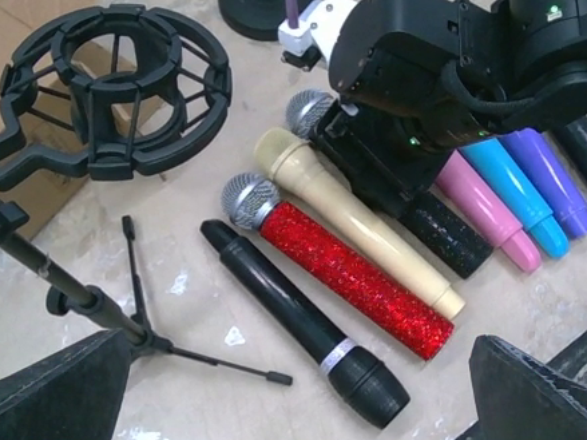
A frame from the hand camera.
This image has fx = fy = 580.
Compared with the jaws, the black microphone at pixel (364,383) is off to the right.
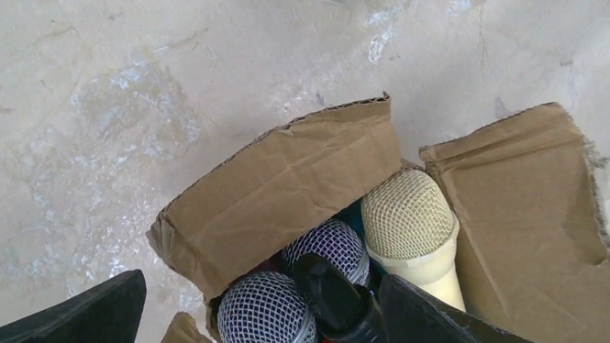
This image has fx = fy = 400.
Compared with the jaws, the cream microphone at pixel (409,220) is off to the right.
